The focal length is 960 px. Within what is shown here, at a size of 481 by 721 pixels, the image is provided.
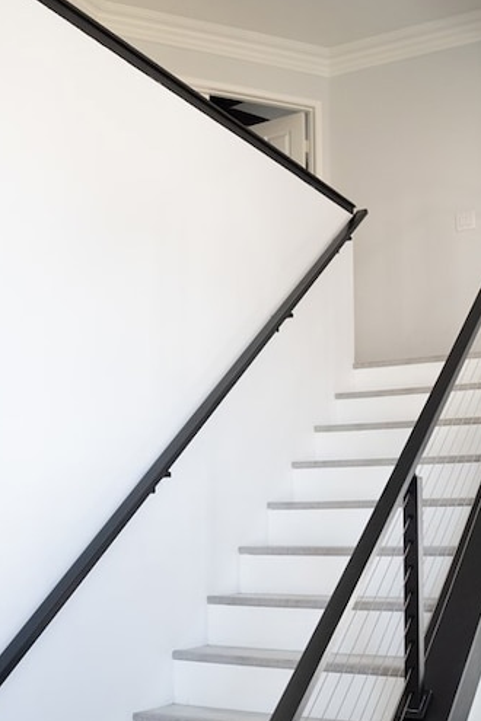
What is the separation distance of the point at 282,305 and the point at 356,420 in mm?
807

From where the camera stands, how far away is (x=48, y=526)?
10.0ft

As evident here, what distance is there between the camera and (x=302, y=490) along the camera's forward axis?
457 cm

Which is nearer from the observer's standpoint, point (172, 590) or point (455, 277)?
point (172, 590)

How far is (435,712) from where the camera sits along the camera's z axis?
2.75 m

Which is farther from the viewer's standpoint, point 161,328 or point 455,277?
point 455,277

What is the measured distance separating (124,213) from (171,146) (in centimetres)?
48

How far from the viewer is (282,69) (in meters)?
6.55

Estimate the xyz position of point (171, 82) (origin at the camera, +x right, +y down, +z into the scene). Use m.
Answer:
(-0.28, -1.11, 3.97)

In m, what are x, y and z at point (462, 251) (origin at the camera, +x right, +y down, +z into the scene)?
(1.38, -0.67, 6.05)

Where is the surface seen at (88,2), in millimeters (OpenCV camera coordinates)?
(-906, -2121, 5924)

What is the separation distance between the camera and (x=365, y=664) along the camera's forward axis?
9.98 feet

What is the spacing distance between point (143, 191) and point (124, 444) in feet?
3.24

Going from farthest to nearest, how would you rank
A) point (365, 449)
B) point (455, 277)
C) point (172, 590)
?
1. point (455, 277)
2. point (365, 449)
3. point (172, 590)

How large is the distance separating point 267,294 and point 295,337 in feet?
1.00

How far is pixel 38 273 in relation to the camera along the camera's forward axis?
3.15 m

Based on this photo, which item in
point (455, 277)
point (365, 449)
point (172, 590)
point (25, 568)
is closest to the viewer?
point (25, 568)

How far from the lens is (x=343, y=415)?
5055 mm

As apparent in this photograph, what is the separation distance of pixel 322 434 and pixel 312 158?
241cm

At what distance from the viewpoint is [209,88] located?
6.30 m

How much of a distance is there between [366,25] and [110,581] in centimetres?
432

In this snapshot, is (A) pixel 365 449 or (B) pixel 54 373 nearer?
(B) pixel 54 373

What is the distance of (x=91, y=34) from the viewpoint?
3516mm
